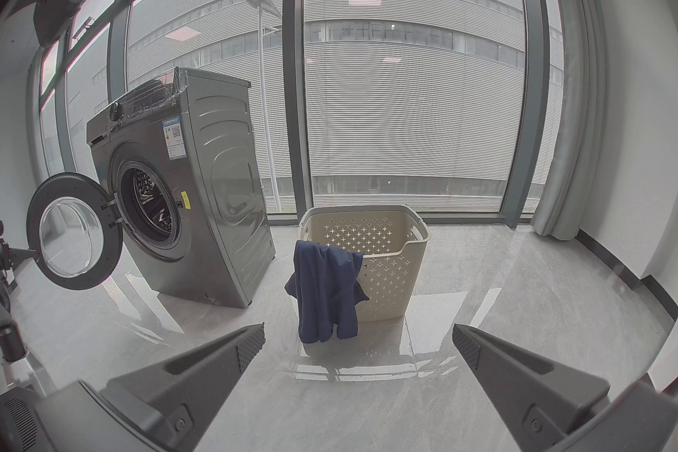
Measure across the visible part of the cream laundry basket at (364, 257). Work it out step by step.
True size ≈ 42.1 cm
Edges: (362, 205), (367, 321)
Size in the image = √((367 − 362)² + (321 − 205)²) = 116 px
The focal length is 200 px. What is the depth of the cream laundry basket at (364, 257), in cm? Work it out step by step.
Distance = focal length × true size ÷ size in the image = 200 × 42.1 ÷ 116 = 72.6 cm
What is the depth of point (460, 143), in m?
1.168
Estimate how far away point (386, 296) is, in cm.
62.4
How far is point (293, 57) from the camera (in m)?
0.803
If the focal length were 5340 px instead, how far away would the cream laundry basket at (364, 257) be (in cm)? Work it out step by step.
Distance = focal length × true size ÷ size in the image = 5340 × 42.1 ÷ 116 = 1938.1 cm
